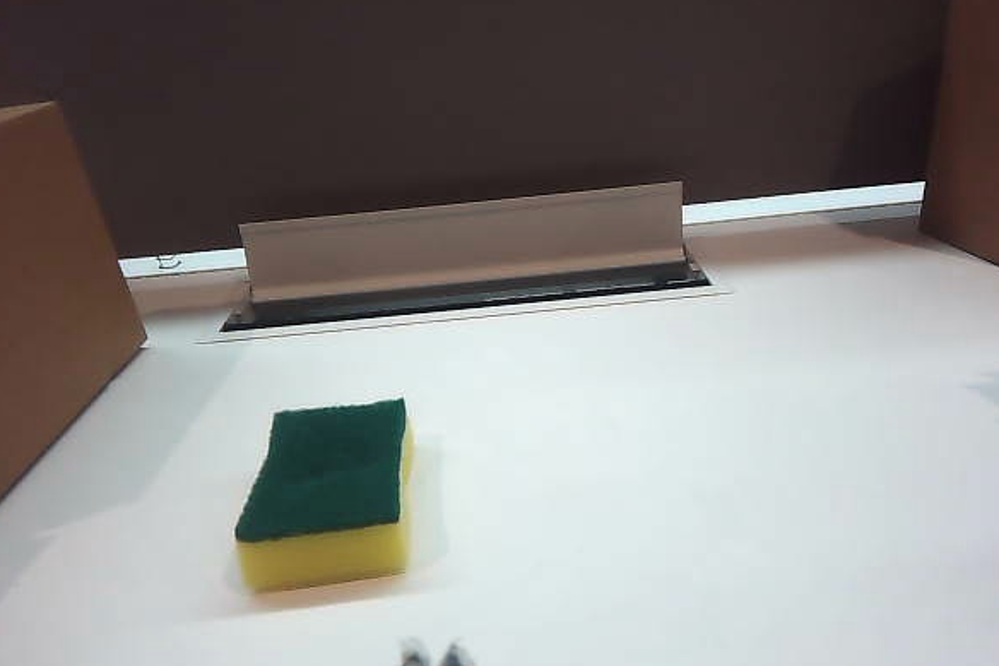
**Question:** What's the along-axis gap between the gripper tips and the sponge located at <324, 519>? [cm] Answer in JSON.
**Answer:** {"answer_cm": 18.3}

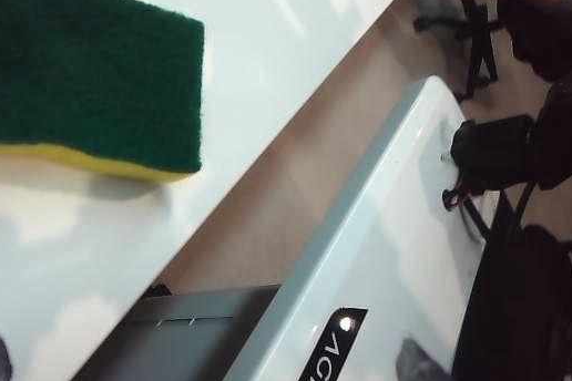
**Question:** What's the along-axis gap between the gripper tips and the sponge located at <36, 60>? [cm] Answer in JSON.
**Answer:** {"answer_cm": 9.8}

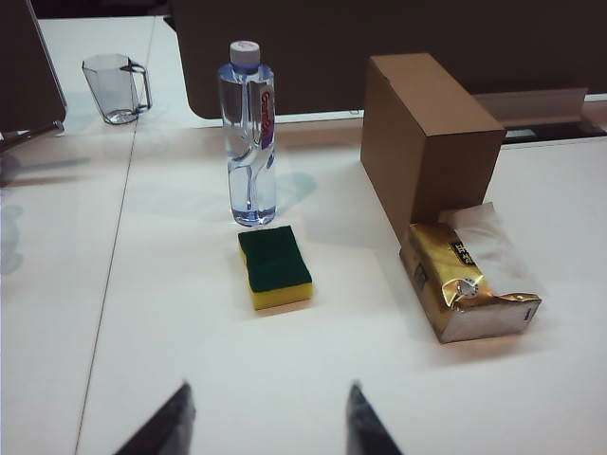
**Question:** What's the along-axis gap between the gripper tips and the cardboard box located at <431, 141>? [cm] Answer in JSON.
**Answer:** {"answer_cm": 38.5}

